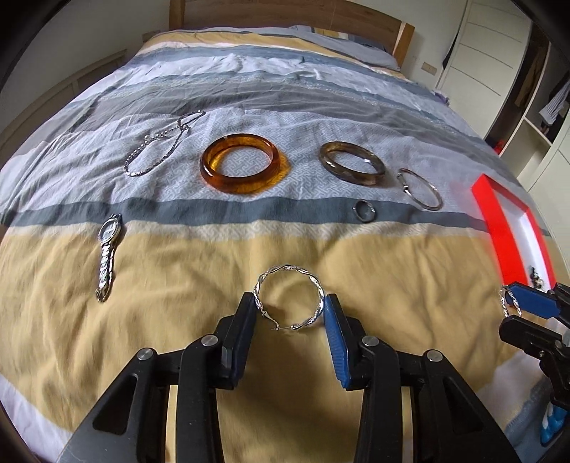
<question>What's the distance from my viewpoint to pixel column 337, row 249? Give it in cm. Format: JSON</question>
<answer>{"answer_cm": 15.7}</answer>
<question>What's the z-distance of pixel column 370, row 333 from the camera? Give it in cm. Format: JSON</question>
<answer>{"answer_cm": 12.0}</answer>
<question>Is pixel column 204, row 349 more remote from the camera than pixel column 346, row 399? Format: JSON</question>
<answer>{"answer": false}</answer>
